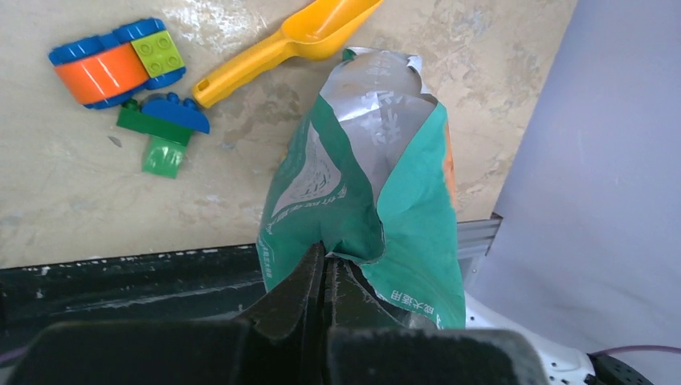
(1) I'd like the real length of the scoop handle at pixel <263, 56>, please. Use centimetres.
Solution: 11.3
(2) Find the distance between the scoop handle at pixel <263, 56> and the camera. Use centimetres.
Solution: 35.3
